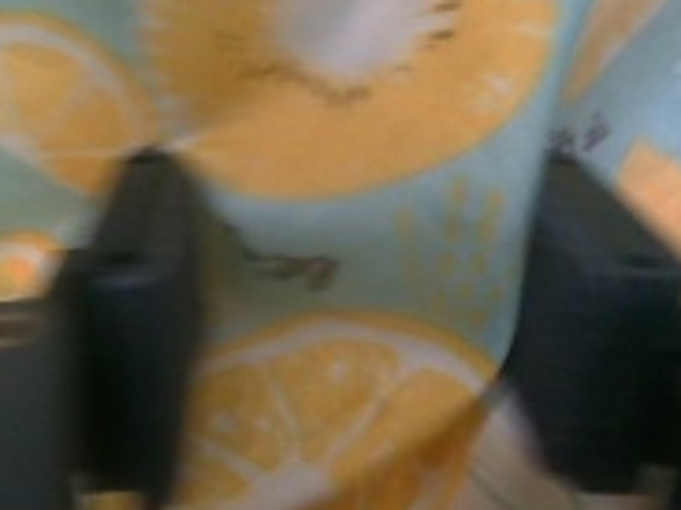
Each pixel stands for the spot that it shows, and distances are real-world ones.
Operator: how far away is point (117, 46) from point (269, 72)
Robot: It's about 1.9 centimeters.
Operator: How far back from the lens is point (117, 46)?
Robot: About 9.9 centimeters from the camera.
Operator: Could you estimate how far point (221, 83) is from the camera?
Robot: 10.1 centimeters or so.
